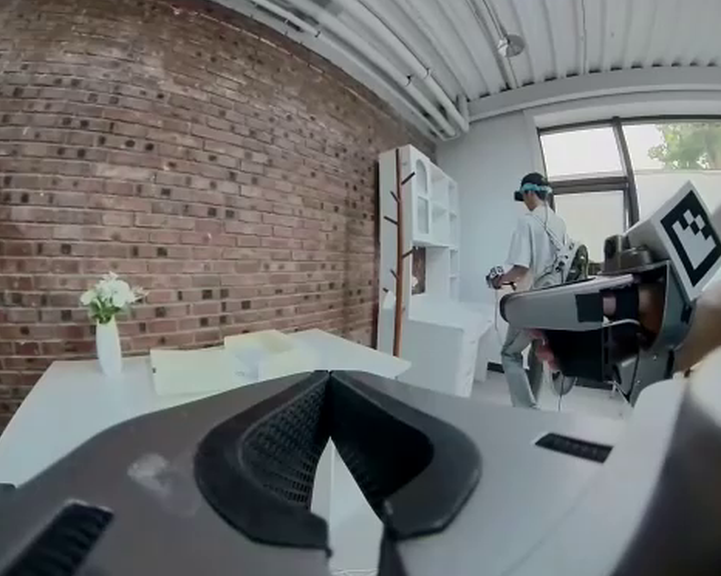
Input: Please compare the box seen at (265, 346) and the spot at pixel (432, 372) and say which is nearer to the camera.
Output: box seen at (265, 346)
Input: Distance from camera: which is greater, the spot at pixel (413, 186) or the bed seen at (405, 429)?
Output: Not in this picture
